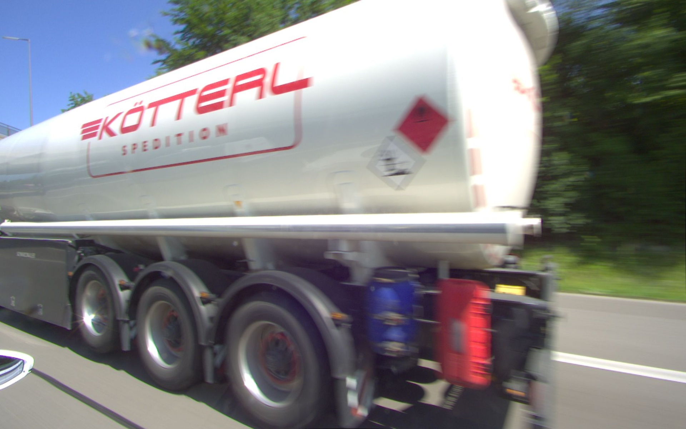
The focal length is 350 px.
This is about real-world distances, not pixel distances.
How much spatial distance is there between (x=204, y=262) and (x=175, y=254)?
14.0 inches

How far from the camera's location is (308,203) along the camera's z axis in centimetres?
262

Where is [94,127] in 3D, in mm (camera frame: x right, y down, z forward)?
(-2888, -1037, 4061)

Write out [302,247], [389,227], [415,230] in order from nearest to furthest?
[389,227] → [415,230] → [302,247]

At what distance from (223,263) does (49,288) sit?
2.81 meters

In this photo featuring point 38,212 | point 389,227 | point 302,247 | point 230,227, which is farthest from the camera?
point 38,212

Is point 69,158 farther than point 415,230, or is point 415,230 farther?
point 69,158

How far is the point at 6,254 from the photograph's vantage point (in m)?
5.72

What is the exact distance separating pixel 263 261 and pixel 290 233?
4.27ft

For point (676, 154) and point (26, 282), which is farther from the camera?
point (676, 154)

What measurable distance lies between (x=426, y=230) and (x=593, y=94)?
111 centimetres

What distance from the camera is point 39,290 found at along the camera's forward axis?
478 cm

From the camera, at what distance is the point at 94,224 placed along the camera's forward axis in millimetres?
3996

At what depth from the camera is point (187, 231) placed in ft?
10.1

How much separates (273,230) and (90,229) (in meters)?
2.90

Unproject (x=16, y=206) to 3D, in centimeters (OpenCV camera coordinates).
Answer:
(-569, -25, 610)

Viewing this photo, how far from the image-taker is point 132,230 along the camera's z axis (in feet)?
11.7

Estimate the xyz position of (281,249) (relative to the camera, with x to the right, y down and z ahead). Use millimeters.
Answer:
(-535, 236, 3013)

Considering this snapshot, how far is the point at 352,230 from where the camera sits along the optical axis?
214cm

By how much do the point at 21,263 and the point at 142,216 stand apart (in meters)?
2.88

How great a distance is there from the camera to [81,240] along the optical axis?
423 centimetres

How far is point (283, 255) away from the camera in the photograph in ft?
10.0

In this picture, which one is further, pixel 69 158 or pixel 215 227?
pixel 69 158
